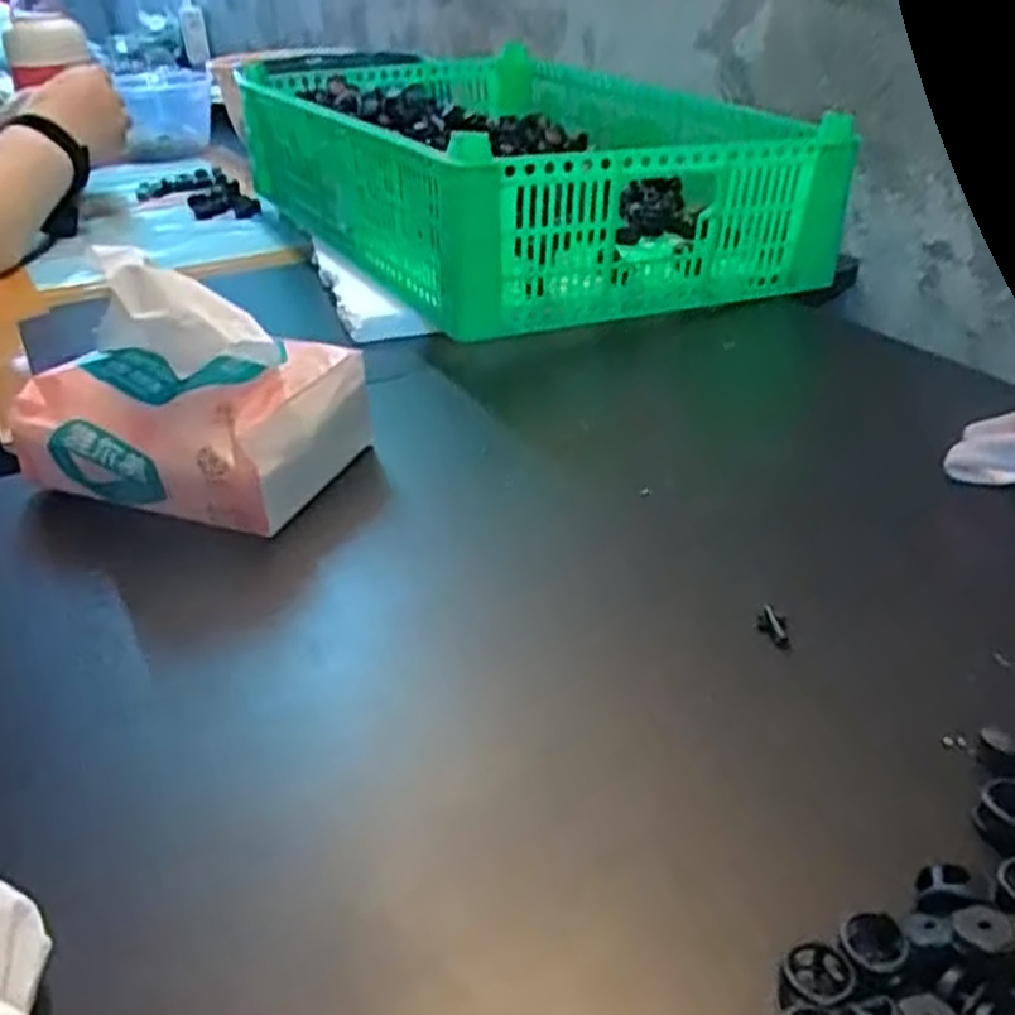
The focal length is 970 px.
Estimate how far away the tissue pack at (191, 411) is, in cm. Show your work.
Endpoints: (48, 369), (322, 491)
Actual size ≈ 13.7 cm
Size in pixels = √((322 - 48)² + (491 - 369)²) = 300 px
Depth = focal length · actual size / size in pixels = 970 · 13.7 / 300 = 44.3 cm
